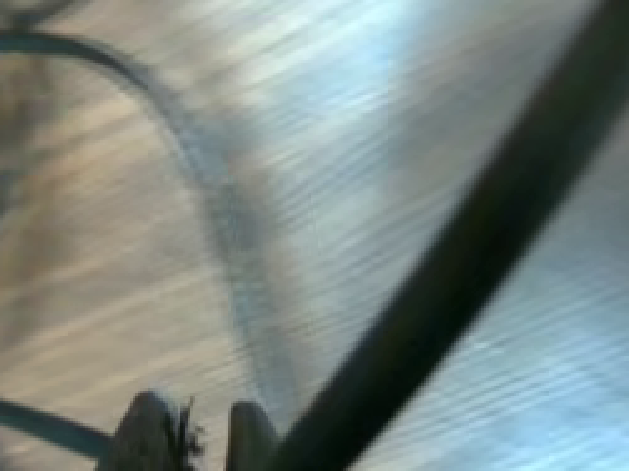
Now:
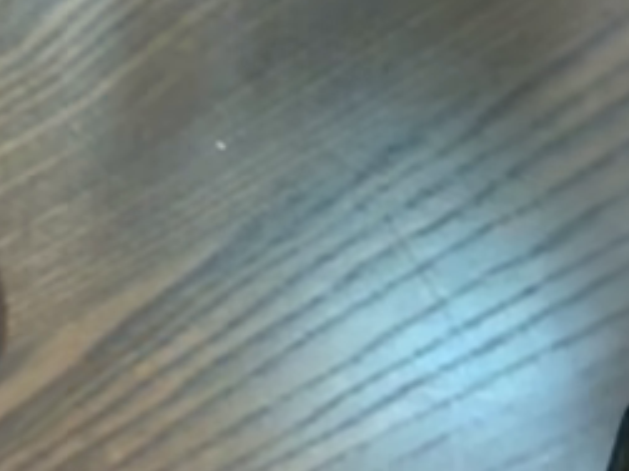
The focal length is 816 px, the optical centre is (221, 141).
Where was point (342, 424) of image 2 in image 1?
out of view
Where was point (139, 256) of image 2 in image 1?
[405, 440]
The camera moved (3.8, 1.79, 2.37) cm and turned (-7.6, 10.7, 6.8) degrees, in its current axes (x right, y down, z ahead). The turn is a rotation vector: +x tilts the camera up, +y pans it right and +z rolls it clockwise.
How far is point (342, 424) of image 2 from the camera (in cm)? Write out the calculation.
In image 1: out of view, so can't triangulate
Estimated depth ≈ 23.5 cm
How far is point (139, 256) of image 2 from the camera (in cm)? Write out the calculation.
In image 1: (405, 440)
Lens distortion: small
Without the rotation = (405, 440) rotated by (7.6, -10.7, -6.8) degrees = (272, 303)
Shift in x = 272 - 139 = 133 px
Pixels from centre = 272 - 221 = 51 px
Depth = (focal length · move right - pixels from centre · move ahead) / shift = (816 · 3.8 - 51 · 2.37) / 133 = (3100.8 - 120.87) / 133 = 2979.93 / 133 = 22.4 cm
